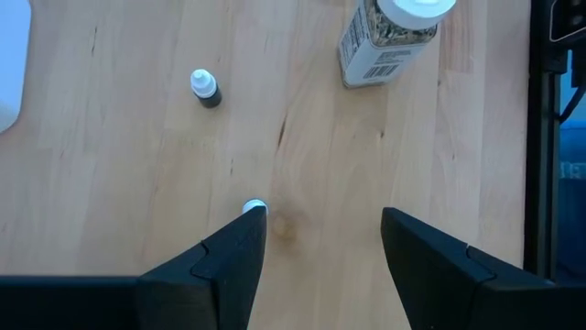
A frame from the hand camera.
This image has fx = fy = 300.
Operator: For alignment with the white lid at <204, 87>, is a rightward move of the end effector required? Write 1 for yes and 0 for no.
Robot: 0
Operator: Compute the distance along the gripper's forward axis from the finger tips to the white lid at <204, 87>. Tell me briefly.
Robot: Roughly 4.8 in ahead of the tips.
